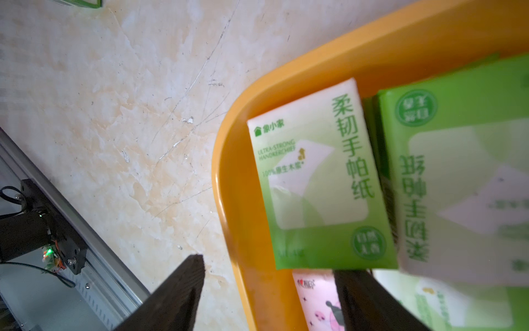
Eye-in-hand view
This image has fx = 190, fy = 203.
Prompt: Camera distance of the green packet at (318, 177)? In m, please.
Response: 0.084 m from the camera.

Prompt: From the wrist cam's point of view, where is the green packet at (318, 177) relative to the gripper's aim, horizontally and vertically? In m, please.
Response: 0.024 m right and 0.045 m up to line up with the green packet at (318, 177).

